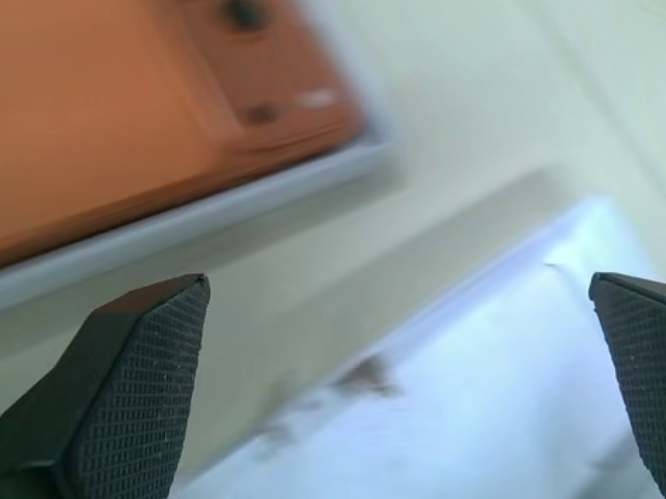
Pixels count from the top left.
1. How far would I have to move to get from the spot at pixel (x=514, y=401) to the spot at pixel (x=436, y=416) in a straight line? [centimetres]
3.1 cm.
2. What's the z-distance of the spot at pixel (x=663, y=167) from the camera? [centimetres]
27.5 cm.
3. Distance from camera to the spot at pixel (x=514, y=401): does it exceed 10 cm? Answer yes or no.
Yes.
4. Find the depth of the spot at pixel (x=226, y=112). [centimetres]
16.6 cm.
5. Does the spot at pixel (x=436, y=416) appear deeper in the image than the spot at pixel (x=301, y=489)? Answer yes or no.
Yes.
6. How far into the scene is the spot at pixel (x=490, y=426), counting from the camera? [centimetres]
18.0 cm.
